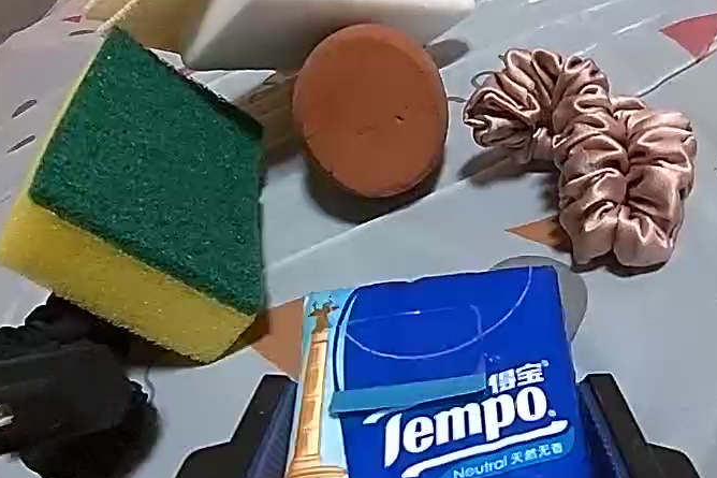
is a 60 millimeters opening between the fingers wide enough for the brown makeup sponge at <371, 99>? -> yes
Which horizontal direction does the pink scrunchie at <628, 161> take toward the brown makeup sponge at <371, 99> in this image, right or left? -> left
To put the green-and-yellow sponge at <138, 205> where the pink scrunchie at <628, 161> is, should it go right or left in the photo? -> right
